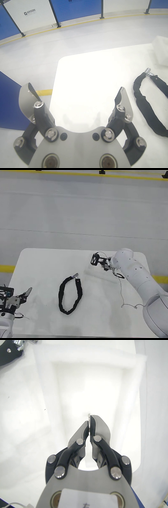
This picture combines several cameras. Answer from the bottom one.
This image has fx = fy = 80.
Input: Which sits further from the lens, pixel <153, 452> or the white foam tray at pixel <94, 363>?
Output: pixel <153, 452>
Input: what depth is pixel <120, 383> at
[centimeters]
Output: 17.5 centimeters
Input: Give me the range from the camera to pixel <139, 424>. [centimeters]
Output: 23.4 centimeters
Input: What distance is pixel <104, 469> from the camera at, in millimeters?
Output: 62 millimeters
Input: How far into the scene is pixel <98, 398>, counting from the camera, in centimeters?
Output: 17.7 centimeters
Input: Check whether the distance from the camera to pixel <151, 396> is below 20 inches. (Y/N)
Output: Y
